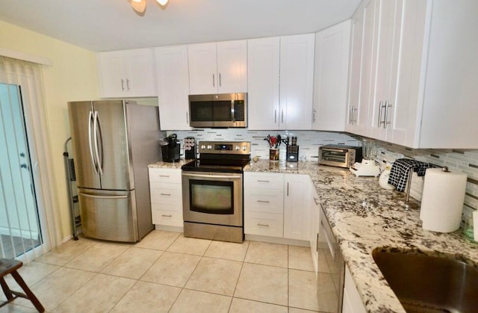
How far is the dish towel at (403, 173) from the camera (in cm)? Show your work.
Edges: (395, 189), (430, 163)
Physical size ≈ 29.6 cm
Size in pixels = √((430 - 395)² + (189 - 163)²) = 44 px
Focal length ≈ 230 px
Distance from the camera = focal length × physical size / size in pixels = 230 × 29.6 / 44 = 154.7 cm
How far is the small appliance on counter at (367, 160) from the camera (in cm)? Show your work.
Edges: (364, 143), (364, 176)
Physical size ≈ 30.9 cm
Size in pixels = 176 - 143 = 33 px
Distance from the camera = focal length × physical size / size in pixels = 230 × 30.9 / 33 = 215.4 cm
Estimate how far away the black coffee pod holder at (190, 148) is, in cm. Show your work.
Edges: (190, 136), (189, 159)
Physical size ≈ 32.9 cm
Size in pixels = √((190 - 189)² + (159 - 136)²) = 23 px
Distance from the camera = focal length × physical size / size in pixels = 230 × 32.9 / 23 = 329.0 cm
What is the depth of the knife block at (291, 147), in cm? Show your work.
Edges: (292, 136), (292, 162)
Physical size ≈ 33.3 cm
Size in pixels = 162 - 136 = 26 px
Distance from the camera = focal length × physical size / size in pixels = 230 × 33.3 / 26 = 294.6 cm
